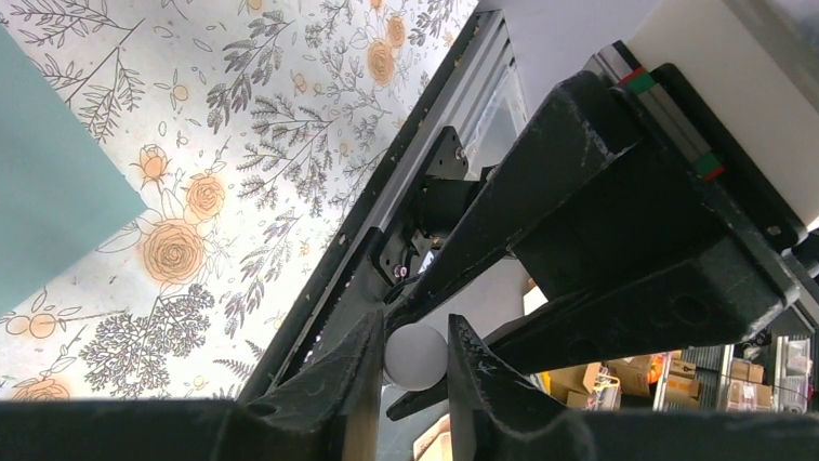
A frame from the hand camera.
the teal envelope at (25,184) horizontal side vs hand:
left
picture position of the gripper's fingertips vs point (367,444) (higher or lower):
higher
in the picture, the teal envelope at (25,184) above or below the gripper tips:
above
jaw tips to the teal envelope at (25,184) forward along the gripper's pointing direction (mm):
92
